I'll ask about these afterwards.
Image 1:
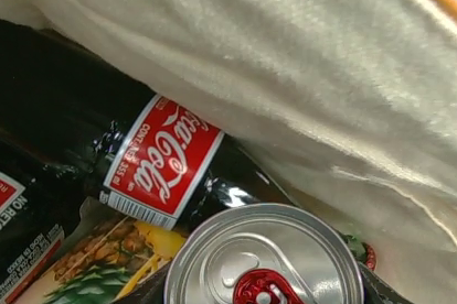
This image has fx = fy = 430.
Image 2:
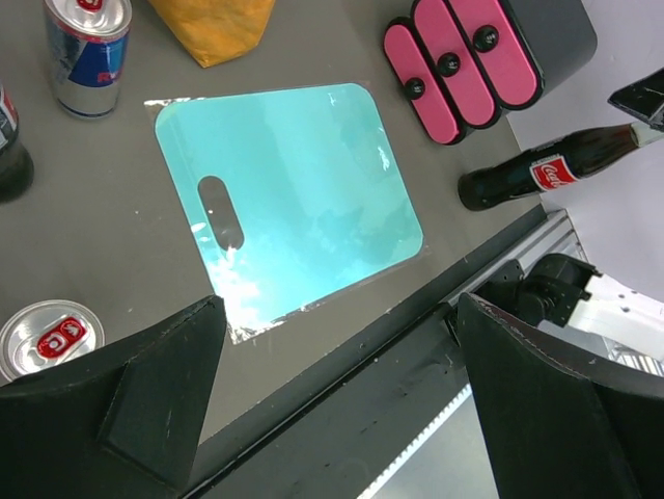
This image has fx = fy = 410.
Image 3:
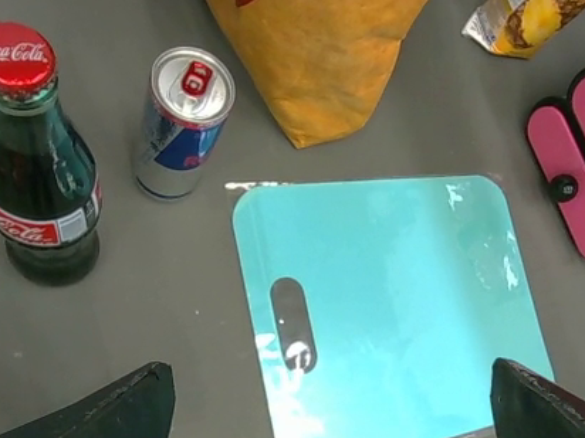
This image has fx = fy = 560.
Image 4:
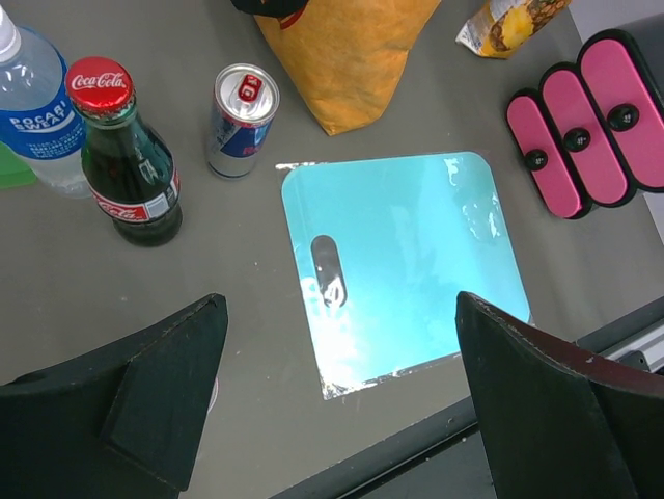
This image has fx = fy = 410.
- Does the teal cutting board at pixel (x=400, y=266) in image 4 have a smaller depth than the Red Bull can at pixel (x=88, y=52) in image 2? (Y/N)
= N
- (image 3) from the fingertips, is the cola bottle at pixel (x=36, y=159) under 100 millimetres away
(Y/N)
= N
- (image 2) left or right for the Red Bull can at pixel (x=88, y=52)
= left
